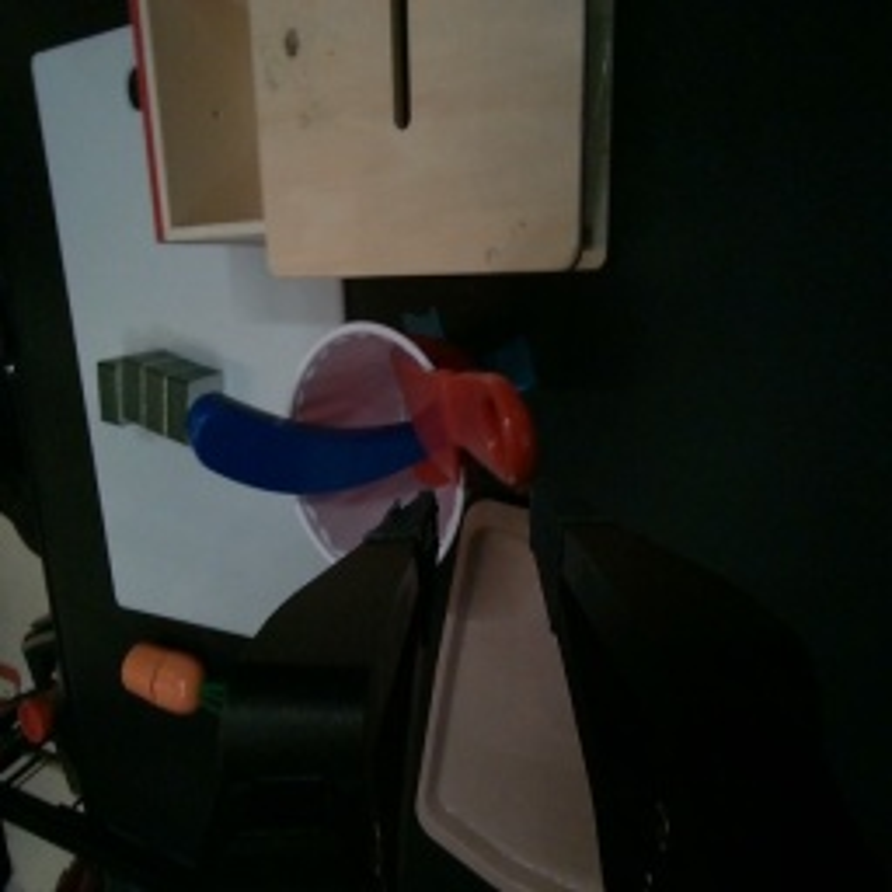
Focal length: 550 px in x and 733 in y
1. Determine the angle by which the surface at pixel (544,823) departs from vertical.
90°
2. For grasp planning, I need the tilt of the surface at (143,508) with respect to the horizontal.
0°
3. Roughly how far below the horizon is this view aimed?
64°
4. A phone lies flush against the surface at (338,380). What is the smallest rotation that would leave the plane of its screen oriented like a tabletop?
69°
